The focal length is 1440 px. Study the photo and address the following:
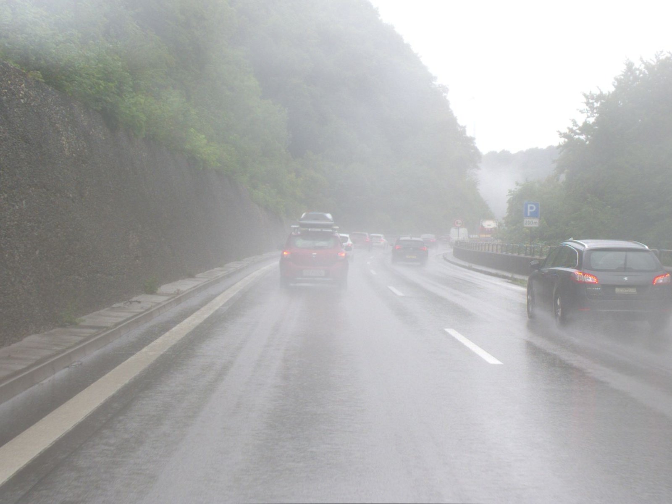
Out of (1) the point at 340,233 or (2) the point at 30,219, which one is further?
(1) the point at 340,233

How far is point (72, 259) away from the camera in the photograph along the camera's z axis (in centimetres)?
2064

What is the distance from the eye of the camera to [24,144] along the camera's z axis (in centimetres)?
1987

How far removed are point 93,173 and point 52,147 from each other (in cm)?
331

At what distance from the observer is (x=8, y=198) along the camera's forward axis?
17462mm

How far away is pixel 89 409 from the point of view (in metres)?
12.2

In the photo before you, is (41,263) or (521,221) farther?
(521,221)

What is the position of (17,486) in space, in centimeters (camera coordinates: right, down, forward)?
(-189, 138, 859)

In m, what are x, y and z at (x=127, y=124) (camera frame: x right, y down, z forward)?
(-4.55, -2.76, 31.46)

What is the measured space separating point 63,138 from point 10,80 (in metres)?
2.82

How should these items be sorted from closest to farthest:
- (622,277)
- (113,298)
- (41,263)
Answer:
(41,263) < (622,277) < (113,298)

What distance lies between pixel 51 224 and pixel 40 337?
10.7 ft

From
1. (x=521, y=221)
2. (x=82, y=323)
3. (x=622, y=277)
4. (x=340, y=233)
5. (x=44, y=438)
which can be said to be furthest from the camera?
(x=521, y=221)

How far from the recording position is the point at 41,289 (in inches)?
709

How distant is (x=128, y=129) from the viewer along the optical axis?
31.9 meters

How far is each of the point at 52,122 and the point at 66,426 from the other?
11.9 meters

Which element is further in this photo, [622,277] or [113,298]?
[113,298]

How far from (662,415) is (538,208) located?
109 feet

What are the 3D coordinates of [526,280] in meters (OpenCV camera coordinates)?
(6.56, 0.98, 49.46)

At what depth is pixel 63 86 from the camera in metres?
25.5

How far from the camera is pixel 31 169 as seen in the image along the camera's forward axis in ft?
65.0

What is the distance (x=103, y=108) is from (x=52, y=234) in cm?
963

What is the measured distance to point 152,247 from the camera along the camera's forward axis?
30.1 meters
